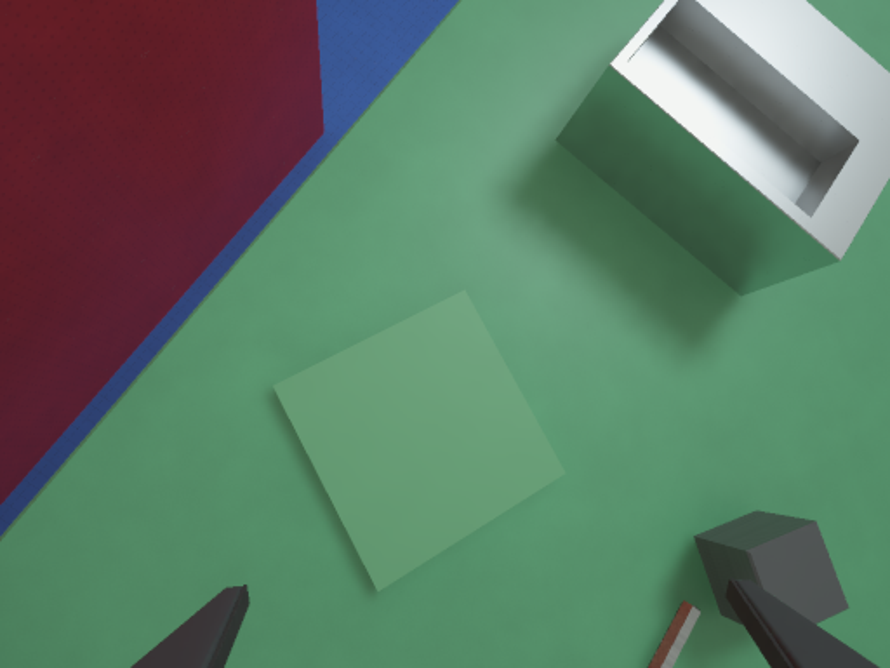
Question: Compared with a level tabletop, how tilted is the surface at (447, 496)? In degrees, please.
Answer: 0 deg

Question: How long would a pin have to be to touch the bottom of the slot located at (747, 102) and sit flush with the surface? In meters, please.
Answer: 0.022 m

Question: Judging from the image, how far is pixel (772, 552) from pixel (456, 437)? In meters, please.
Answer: 0.150 m

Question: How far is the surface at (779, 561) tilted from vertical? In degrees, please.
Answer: 90 deg

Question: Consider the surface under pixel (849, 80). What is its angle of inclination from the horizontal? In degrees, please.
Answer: 0 deg

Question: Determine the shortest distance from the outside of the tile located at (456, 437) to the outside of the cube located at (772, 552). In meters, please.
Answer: 0.077 m

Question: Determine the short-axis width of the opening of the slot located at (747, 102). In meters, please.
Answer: 0.054 m

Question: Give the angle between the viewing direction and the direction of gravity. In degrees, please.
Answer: 15 deg

